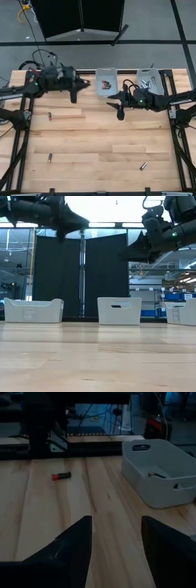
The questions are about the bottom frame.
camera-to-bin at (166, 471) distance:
513 mm.
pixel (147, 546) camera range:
93 mm.
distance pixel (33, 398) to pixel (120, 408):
746 mm.
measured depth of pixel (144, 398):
3888 mm.
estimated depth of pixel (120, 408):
1105 mm.
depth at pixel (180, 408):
3876 mm.
